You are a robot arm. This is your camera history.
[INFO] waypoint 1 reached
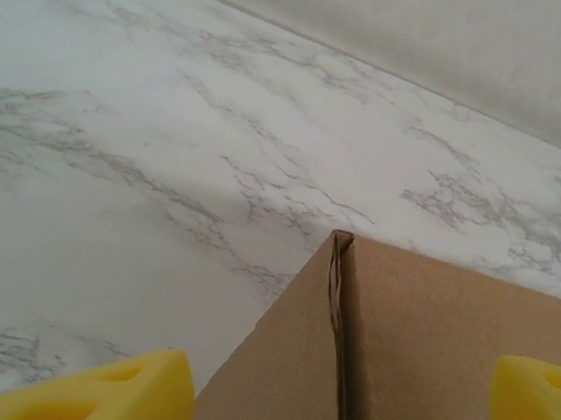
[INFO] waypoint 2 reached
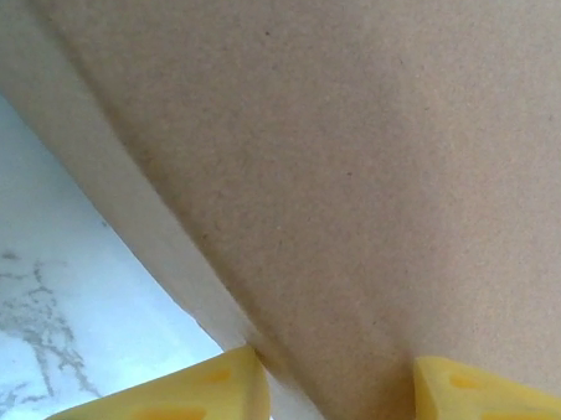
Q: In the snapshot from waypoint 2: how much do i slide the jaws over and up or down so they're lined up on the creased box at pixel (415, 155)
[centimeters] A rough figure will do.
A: right 1 and up 4
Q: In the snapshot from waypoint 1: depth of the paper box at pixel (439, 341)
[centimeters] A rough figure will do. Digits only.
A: 12
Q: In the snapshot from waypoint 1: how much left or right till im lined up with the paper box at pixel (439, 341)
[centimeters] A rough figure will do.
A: right 2
